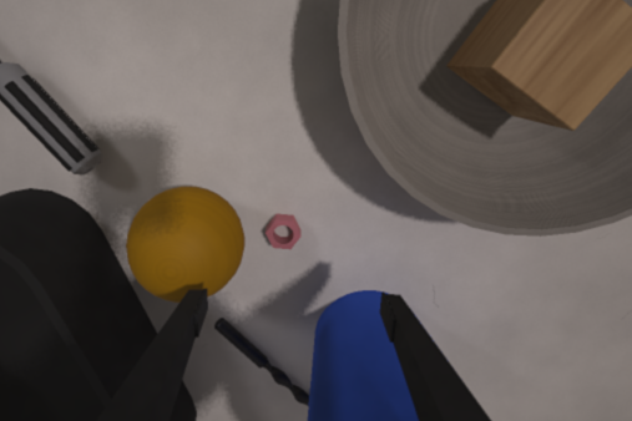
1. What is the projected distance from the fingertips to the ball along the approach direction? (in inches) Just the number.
0.3
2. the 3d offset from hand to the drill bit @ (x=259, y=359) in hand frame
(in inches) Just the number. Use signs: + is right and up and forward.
-0.7, -3.0, 2.0
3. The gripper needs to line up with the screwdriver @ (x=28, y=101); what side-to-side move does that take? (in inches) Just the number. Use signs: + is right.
-4.7
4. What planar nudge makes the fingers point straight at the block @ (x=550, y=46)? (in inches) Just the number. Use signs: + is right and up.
3.5, 3.8
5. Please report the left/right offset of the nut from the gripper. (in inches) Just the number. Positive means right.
-0.2
